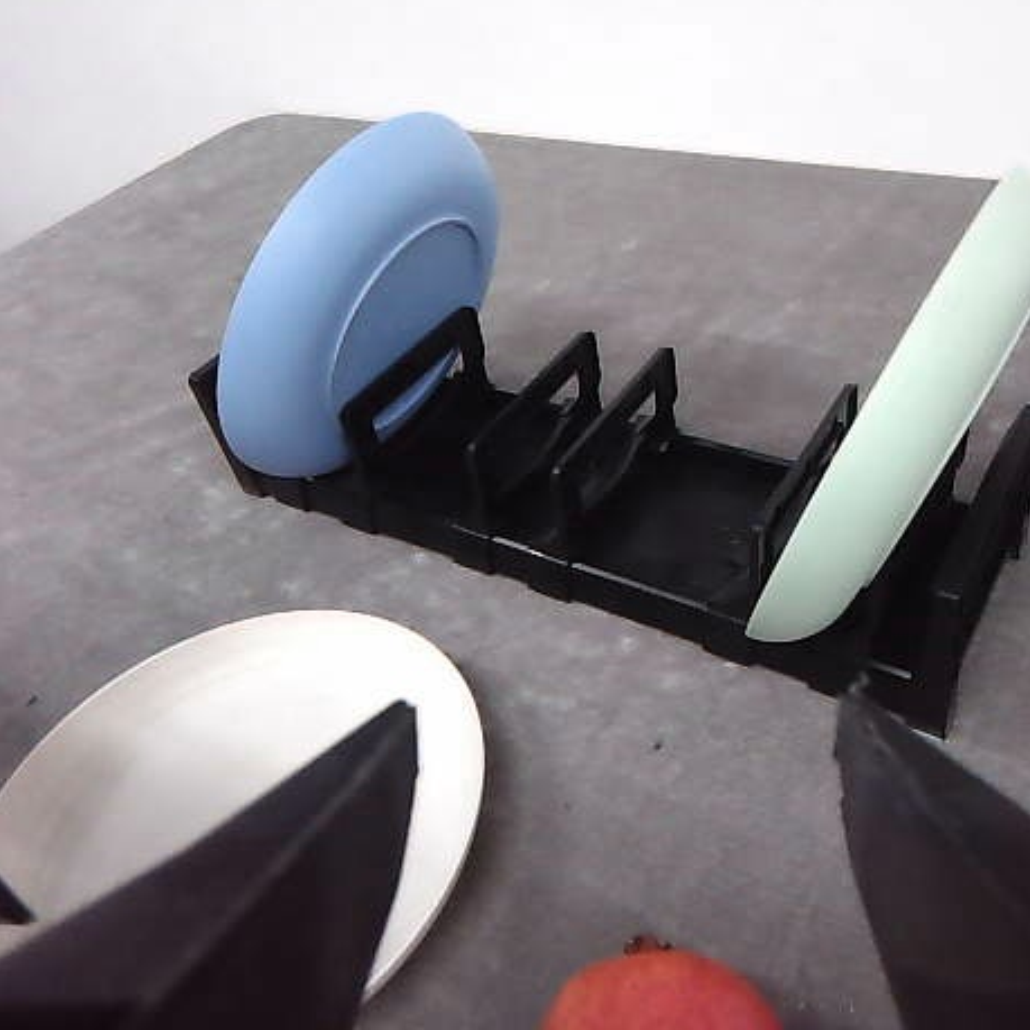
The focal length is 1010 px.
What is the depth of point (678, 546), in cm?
48.4
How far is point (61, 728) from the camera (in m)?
0.427
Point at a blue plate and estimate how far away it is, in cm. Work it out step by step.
Location: (382, 245)
Edge pixels: (228, 436), (476, 146)
Apparent span = √((476 - 228)² + (436 - 146)²) = 382 px
Physical span ≈ 17.2 cm
Depth = focal length · physical span / apparent span = 1010 · 17.2 / 382 = 45.5 cm
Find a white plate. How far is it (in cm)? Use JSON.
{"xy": [171, 748], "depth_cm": 44.4}
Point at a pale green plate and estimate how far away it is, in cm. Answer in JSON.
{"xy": [954, 346], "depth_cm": 29.7}
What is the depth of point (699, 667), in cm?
43.4
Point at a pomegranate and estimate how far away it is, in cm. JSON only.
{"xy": [656, 986], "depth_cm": 27.4}
